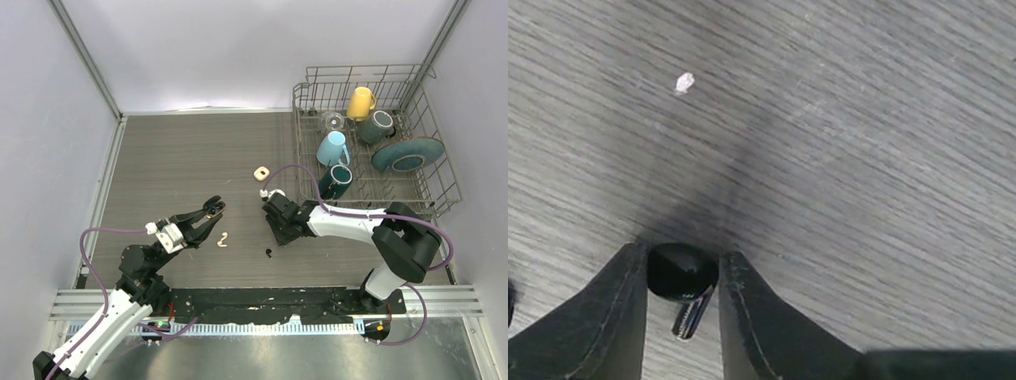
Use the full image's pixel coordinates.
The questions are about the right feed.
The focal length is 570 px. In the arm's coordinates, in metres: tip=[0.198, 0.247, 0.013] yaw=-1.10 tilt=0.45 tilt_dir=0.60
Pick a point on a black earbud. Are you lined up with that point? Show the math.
Black earbud: at (680, 271)
Going straight down, the gripper lands at: (680, 264)
Error right in the image: about 0.000 m
Error up in the image: about 0.001 m
Image right, in the arm's axes = (cos(yaw), sin(yaw)) = (cos(-1.10), sin(-1.10)) = (0.454, -0.891)
Image up, in the arm's axes = (-sin(yaw), cos(yaw)) = (0.891, 0.454)
Move = error right * image right + error up * image up = 0.000 * (0.454, -0.891) + 0.001 * (0.891, 0.454) = (0.001, 0.000) m
Goal = tip + move = (0.198, 0.247) + (0.001, 0.000) = (0.199, 0.247) m
Distance to move = sqrt(0.001^2 + 0.000^2) = 0.001 m
Lined up (within 0.02 m)? 0.001 < 0.02, so yes
